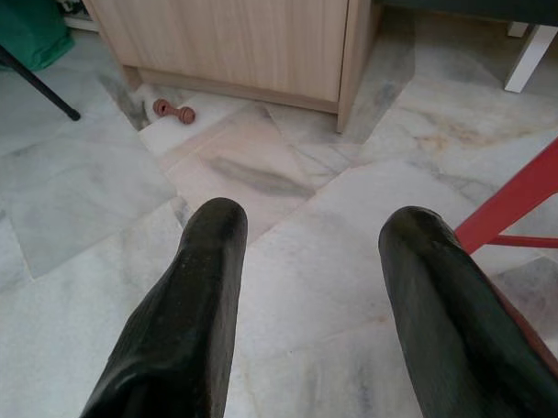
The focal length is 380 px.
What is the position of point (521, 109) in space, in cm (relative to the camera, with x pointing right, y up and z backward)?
(59.1, 24.3, -88.6)

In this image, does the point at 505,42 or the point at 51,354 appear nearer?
the point at 51,354

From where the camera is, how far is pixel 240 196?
78.8 centimetres

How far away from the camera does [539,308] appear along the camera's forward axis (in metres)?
0.627

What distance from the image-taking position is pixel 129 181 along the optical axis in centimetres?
82.9

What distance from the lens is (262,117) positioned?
910 millimetres

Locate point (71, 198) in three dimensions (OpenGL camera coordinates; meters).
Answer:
(-0.455, 0.023, -0.815)

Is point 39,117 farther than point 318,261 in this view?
Yes

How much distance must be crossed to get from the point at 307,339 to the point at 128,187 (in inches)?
19.90

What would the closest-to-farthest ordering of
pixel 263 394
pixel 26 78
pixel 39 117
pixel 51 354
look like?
pixel 263 394 → pixel 51 354 → pixel 26 78 → pixel 39 117

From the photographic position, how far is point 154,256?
0.725m

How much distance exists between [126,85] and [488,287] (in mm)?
1090

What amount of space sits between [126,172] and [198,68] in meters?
0.289

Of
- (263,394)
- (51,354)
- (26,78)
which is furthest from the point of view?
(26,78)

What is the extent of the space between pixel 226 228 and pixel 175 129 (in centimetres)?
87.4

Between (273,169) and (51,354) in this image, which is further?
(273,169)

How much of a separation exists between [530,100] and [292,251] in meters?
0.721

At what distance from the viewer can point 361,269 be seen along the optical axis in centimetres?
68.4

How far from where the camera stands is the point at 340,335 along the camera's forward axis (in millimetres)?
622

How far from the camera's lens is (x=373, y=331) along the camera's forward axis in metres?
0.622

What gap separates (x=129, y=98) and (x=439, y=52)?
2.765 ft

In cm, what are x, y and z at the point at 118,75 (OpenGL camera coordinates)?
(-44.1, 36.7, -102.4)

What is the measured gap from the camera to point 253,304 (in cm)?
65.9
